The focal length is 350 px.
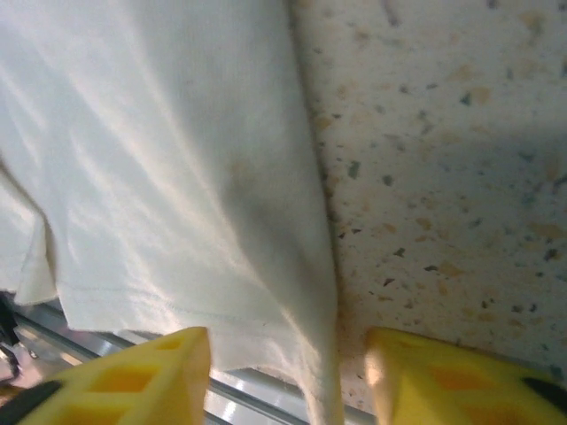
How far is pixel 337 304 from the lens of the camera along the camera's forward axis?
90mm

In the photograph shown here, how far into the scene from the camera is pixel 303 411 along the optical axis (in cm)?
12.3

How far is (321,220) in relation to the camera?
0.080 m

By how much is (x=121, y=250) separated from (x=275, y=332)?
7.2cm

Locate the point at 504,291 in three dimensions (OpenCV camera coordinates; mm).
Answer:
(43, 15, 67)

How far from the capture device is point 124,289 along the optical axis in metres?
0.143

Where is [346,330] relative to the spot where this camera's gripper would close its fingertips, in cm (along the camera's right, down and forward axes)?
(1.5, -0.4, 0.1)

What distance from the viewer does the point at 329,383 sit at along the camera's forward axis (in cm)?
9.1

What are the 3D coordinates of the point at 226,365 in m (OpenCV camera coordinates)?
(-0.020, 0.050, 0.116)

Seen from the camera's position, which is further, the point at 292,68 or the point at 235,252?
the point at 235,252

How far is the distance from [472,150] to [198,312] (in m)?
0.091

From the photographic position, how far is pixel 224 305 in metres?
0.105

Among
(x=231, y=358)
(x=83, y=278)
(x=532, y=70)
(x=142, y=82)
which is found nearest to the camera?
(x=532, y=70)

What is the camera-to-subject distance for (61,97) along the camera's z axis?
0.381 feet

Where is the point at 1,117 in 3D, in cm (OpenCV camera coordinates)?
(-11.8, -4.1, 14.3)

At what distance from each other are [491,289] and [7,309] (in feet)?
1.148

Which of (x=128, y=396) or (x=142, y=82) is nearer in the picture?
(x=128, y=396)

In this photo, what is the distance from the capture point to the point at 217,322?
0.358 feet

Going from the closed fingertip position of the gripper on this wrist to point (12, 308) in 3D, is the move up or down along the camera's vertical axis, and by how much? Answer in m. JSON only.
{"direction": "down", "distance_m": 0.041}

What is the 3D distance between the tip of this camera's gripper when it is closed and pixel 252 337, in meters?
0.016

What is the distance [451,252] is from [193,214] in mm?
66

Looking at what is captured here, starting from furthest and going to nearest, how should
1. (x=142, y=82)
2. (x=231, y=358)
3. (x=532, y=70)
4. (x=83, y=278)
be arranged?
(x=83, y=278)
(x=231, y=358)
(x=142, y=82)
(x=532, y=70)

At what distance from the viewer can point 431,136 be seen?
6.2 centimetres

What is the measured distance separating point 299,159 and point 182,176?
0.035 m

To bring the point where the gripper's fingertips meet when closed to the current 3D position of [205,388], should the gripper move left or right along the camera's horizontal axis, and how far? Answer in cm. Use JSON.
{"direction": "left", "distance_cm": 2.2}

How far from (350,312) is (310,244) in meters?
0.023
